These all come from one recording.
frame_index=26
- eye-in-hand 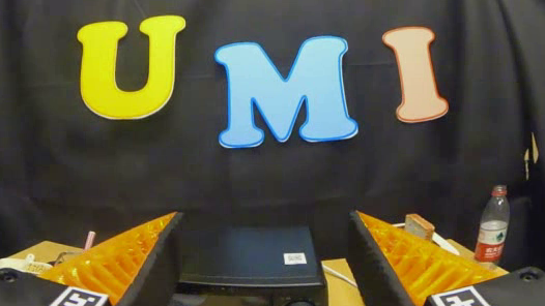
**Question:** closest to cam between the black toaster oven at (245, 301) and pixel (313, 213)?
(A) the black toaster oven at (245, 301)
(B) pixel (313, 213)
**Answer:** A

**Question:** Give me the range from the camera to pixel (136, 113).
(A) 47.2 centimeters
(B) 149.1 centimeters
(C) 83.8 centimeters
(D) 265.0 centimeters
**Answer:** C

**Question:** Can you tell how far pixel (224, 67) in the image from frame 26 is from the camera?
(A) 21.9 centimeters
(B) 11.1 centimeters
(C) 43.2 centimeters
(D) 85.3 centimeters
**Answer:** D

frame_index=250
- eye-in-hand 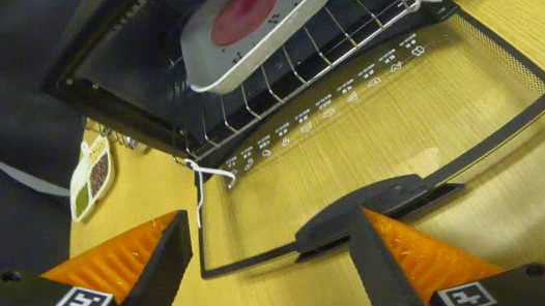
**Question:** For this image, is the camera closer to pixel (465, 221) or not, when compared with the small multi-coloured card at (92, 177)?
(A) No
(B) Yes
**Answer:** B

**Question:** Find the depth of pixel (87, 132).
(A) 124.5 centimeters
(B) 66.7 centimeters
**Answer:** B

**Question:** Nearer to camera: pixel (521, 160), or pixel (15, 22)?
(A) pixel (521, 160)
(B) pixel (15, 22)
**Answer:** A

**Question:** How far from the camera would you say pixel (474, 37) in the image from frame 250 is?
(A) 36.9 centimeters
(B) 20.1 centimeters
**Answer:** B

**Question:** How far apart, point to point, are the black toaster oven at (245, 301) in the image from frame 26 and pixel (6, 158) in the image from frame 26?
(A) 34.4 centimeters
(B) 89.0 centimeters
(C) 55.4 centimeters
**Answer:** B

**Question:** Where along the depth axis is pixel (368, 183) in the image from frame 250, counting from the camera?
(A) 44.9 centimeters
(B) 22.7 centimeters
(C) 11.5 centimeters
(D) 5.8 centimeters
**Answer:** B

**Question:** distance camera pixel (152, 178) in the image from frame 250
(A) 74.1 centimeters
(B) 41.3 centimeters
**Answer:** B

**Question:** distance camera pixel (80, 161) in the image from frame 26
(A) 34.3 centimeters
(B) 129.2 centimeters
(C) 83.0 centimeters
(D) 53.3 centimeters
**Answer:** C

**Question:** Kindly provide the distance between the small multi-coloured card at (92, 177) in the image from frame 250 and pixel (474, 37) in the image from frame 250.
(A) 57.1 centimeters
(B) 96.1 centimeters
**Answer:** A

